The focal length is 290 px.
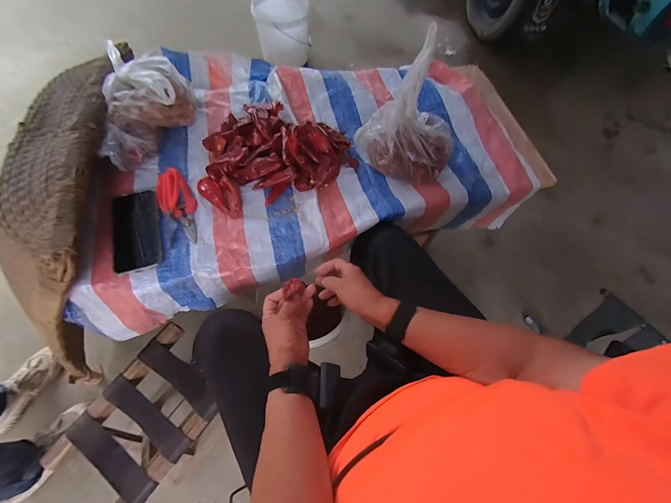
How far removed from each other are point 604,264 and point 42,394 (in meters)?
1.92

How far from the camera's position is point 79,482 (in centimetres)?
76.7

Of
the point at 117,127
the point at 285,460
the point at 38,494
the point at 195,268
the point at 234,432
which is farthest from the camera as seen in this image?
the point at 38,494

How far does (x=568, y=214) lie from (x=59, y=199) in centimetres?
150.0

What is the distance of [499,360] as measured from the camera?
341 mm

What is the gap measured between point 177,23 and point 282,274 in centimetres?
170.2

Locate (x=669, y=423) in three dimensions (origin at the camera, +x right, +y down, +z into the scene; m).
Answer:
(0.205, 0.106, 0.178)

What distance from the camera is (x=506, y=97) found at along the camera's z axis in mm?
1746

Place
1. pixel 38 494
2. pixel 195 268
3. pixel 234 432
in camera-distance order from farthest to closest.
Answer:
1. pixel 38 494
2. pixel 195 268
3. pixel 234 432

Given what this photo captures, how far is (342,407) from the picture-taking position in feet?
1.30

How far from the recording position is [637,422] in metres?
0.19

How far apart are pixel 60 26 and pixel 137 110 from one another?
1621mm

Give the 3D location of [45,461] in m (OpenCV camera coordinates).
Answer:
(-0.542, 0.392, 0.543)

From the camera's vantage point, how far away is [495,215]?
733 mm

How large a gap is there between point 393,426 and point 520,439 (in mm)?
136

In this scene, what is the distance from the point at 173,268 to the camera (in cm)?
51.0

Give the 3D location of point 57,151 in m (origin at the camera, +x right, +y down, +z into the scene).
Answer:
(-0.476, -0.171, 0.499)

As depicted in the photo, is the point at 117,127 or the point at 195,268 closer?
the point at 195,268

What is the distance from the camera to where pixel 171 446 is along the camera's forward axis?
55.5cm

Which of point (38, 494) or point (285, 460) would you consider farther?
point (38, 494)

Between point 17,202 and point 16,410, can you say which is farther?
point 16,410

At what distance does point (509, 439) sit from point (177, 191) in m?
0.58

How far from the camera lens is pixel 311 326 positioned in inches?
28.47
